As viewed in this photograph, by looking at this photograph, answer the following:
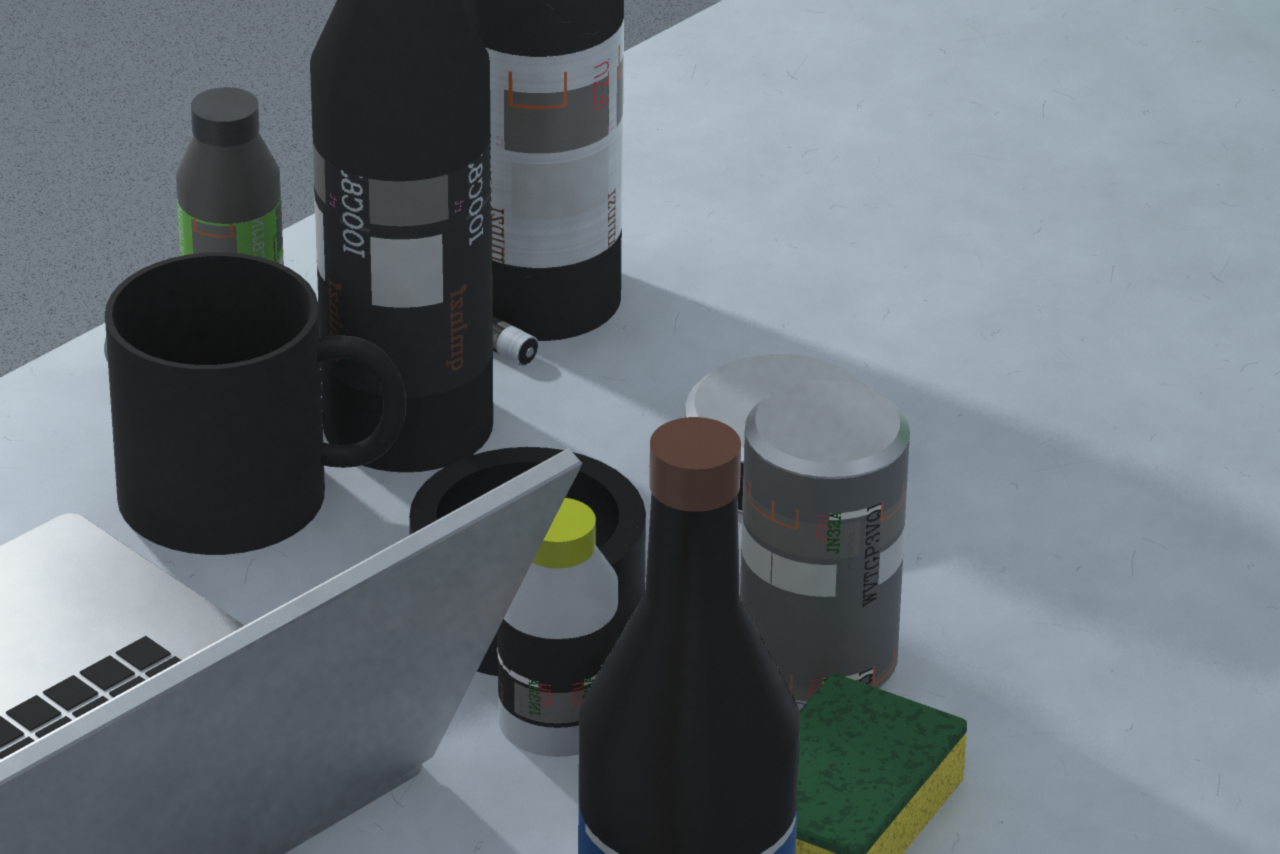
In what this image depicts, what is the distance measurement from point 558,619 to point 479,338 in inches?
8.64

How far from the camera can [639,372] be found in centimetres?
207.3

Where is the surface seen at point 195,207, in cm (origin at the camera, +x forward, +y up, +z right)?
(204.0, 9.8, -19.8)

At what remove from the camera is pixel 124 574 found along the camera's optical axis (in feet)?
6.309

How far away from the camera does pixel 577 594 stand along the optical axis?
1.806 metres

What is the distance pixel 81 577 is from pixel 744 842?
0.460 meters

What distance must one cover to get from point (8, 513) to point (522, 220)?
26.8cm

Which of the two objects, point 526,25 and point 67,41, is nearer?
point 526,25

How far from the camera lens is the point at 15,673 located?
1.867 metres

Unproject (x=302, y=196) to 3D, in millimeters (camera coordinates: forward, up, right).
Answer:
(3450, 174, -255)

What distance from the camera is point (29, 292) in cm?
333.8

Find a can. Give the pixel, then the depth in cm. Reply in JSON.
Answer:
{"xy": [825, 531], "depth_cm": 181.9}

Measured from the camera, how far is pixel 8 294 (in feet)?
10.943

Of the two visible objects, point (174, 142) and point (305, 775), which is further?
point (174, 142)

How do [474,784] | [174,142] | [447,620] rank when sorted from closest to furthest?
[447,620] → [474,784] → [174,142]

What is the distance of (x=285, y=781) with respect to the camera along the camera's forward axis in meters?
1.726

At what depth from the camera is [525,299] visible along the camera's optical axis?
2080 millimetres

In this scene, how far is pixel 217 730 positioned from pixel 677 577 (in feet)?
0.674
